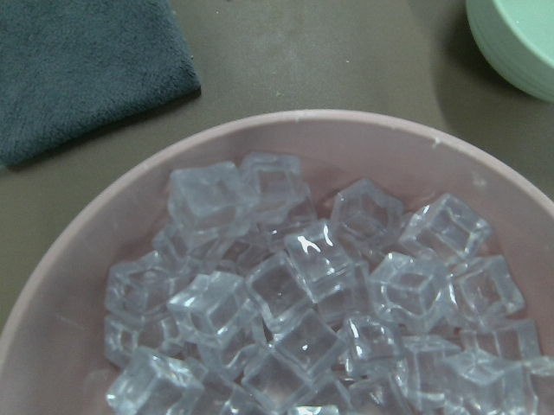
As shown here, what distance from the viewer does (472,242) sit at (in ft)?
0.500

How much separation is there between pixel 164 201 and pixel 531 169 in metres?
0.212

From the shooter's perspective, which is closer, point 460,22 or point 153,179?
point 153,179

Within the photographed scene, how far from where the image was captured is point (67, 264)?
12.5 cm

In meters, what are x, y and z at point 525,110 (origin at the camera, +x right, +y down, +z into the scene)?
(0.148, -0.058, 0.239)

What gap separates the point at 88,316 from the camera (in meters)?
0.145

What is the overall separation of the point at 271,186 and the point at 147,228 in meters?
0.048

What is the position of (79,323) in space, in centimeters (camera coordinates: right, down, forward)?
(-7.0, 4.2, 14.1)

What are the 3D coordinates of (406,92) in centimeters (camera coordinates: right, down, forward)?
(7.6, -6.8, 23.9)

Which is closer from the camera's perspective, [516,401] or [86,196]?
[516,401]

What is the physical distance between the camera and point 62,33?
227 millimetres

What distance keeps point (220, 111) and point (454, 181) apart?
0.461 ft

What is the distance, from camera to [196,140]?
12.7 cm

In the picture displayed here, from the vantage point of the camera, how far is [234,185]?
14.0cm

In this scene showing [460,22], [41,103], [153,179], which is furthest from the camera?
[460,22]

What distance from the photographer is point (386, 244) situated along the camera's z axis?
16.8cm

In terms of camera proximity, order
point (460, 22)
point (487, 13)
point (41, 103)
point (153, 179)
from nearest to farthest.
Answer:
point (153, 179)
point (487, 13)
point (41, 103)
point (460, 22)

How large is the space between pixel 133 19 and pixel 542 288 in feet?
0.785

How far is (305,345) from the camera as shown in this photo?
0.166 meters

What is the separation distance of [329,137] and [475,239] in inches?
2.70

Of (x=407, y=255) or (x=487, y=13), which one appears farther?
(x=487, y=13)

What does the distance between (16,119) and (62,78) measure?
3.3 centimetres

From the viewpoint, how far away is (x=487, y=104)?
9.41 inches
